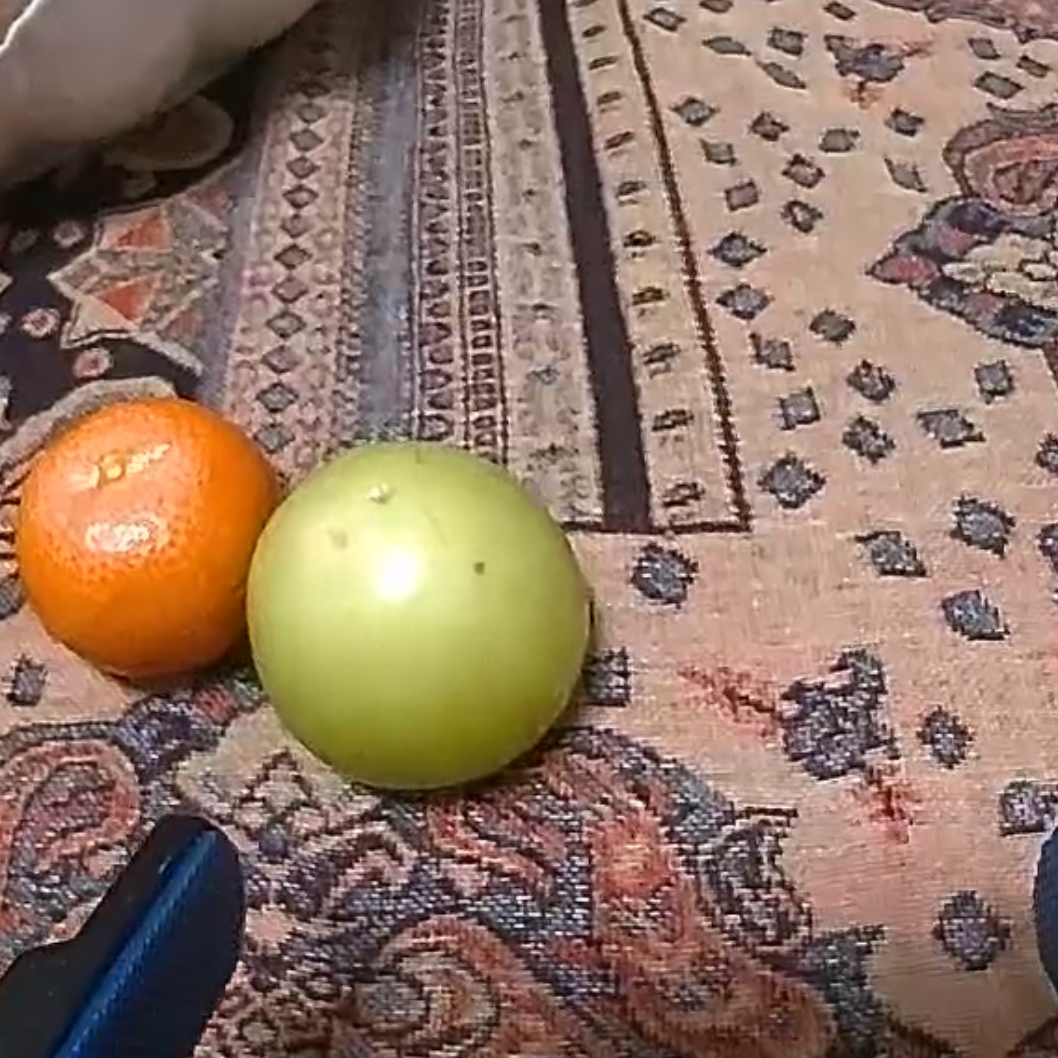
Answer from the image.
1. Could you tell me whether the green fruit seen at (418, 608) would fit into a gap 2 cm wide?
No.
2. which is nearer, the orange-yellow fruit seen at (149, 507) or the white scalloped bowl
orange-yellow fruit
